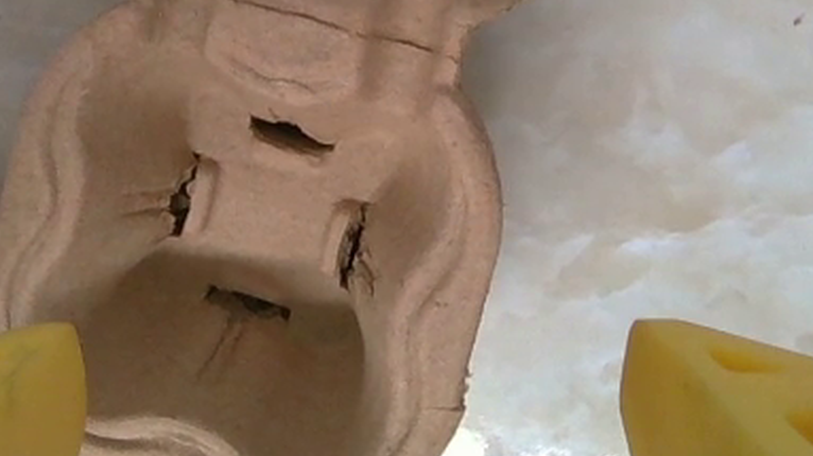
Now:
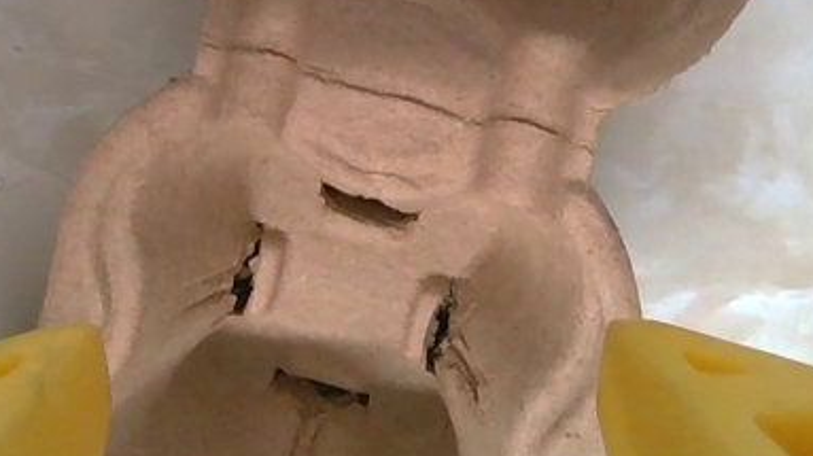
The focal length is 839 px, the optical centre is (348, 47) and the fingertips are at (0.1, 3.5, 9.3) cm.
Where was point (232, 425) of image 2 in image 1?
[166, 328]
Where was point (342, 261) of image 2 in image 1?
[268, 187]
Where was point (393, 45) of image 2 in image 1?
out of view
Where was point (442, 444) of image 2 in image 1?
[353, 349]
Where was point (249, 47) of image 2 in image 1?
out of view
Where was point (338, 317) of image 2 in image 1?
[264, 237]
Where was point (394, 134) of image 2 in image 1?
[293, 45]
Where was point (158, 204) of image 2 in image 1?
[101, 114]
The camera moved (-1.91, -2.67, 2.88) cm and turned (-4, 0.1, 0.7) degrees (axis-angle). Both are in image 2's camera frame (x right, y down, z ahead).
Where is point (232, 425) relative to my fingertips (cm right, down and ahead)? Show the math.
In image 1: (166, 328)
Lens distortion: small
Corrected for the turn = (166, 328) rotated by (4, -0.1, -0.7) degrees = (171, 266)
Shift in y = 266 - 425 = -159 px
Pixels from centre = 266 - 47 = 219 px
Depth = (focal length × move down - pixels from centre × move ahead) / shift = (839 × (-2.67) - 219 × 2.88) / (-159) = (-2240.13 - 630.72) / (-159) = -2870.85 / (-159) = 18.1 cm
Right of the camera = (x - centre x) × depth / focal length = (232 - 348) × 18.1 / 839 = -2.5 cm
Down from the camera = (y - centre y) × depth / focal length = (425 - 47) × 18.1 / 839 = 8.2 cm
From the fingertips = (right, down, depth) - fingertips = (-2.5, 8.2, 18.1) - (0.1, 3.5, 9.3) = (-2.6, 4.7, 8.8) cm
Between the fingers? no
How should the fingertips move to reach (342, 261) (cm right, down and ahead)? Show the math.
In image 1: (268, 187)
Lens distortion: small
Corrected for the turn = (268, 187) rotated by (4, -0.1, -0.7) degrees = (269, 128)
Shift in y = 128 - 261 = -133 px
Pixels from centre = 128 - 47 = 81 px
Depth = (focal length × move down - pixels from centre × move ahead) / shift = (839 × (-2.67) - 81 × 2.88) / (-133) = (-2240.13 - 233.28) / (-133) = -2473.41 / (-133) = 18.6 cm
Right of the camera = (x - centre x) × depth / focal length = (342 - 348) × 18.6 / 839 = -0.1 cm
Down from the camera = (y - centre y) × depth / focal length = (261 - 47) × 18.6 / 839 = 4.7 cm
From the fingertips = (right, down, depth) - fingertips = (-0.1, 4.7, 18.6) - (0.1, 3.5, 9.3) = (-0.2, 1.2, 9.3) cm
Between the fingers? no
